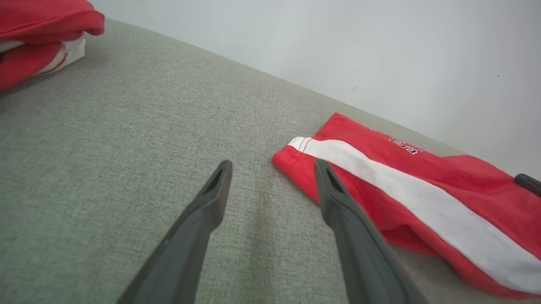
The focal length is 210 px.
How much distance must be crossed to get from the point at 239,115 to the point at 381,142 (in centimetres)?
15.0

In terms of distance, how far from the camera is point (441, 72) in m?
0.543

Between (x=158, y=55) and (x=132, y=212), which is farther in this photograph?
(x=158, y=55)

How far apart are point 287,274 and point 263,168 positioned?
8.2 centimetres

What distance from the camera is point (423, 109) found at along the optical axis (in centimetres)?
60.9

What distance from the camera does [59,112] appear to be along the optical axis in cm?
14.0

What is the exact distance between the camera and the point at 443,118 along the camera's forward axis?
62.6cm

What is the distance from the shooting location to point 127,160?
0.136m

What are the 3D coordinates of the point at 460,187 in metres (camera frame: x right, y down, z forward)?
(0.187, 0.025, 0.194)

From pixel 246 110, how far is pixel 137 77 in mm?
113

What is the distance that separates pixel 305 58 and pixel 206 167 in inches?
18.47

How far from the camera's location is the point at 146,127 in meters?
0.160

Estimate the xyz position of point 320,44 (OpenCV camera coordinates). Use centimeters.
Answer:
(12.2, -29.0, 49.7)

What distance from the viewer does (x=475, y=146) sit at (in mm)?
693

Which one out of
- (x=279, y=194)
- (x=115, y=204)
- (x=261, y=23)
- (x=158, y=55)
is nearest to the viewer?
(x=115, y=204)

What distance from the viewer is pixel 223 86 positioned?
0.822 ft

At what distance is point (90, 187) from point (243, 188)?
0.094 metres

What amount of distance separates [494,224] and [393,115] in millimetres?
540

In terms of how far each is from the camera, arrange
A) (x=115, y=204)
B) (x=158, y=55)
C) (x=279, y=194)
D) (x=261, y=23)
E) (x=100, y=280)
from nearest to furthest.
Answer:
1. (x=100, y=280)
2. (x=115, y=204)
3. (x=279, y=194)
4. (x=158, y=55)
5. (x=261, y=23)

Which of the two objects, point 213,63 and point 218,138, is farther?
point 213,63

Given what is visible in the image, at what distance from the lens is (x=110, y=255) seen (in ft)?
0.332

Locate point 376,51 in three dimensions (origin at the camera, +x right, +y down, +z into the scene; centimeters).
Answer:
(27.1, -28.2, 51.1)

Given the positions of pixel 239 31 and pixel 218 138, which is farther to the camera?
pixel 239 31
